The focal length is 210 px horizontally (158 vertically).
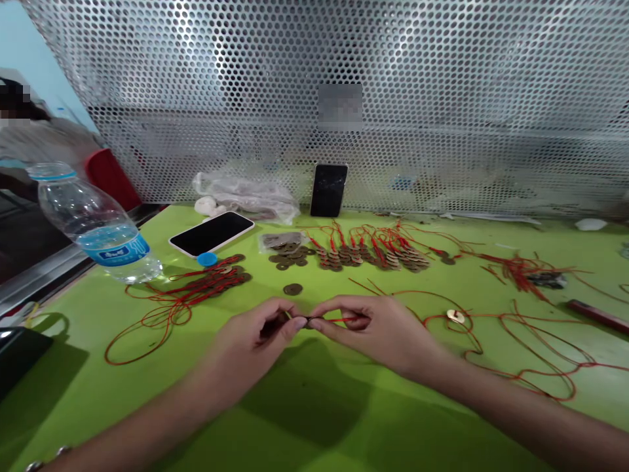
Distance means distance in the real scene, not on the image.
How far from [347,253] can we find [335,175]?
24.5 cm

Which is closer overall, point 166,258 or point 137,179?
point 166,258

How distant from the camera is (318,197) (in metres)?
0.504

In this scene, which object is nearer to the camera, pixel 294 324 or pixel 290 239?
pixel 294 324

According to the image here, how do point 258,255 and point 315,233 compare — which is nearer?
point 258,255

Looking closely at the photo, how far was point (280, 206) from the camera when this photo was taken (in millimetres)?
484

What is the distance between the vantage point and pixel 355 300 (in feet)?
0.658

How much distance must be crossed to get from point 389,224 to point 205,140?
0.502 m

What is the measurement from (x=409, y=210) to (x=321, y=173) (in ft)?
0.997

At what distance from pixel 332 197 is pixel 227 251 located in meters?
0.297

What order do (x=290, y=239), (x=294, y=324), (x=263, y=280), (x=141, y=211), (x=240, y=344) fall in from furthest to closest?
1. (x=141, y=211)
2. (x=290, y=239)
3. (x=263, y=280)
4. (x=294, y=324)
5. (x=240, y=344)

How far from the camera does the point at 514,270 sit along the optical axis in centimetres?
42.9

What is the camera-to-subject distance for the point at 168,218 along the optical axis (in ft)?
1.504

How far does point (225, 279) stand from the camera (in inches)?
12.43

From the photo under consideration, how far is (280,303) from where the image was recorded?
0.202m

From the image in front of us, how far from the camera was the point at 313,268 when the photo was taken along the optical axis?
36.5cm

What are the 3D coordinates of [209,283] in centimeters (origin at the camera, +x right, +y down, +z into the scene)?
(-16.3, 9.8, 30.5)

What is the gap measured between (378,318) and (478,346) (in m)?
0.194

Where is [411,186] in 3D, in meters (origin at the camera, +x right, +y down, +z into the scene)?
(0.245, -0.169, 0.555)

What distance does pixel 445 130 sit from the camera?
43.5cm

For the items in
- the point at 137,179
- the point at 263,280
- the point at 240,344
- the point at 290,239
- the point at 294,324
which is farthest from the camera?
the point at 137,179

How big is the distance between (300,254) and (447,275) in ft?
0.876

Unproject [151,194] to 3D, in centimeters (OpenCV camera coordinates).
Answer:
(-44.4, -15.0, 51.7)
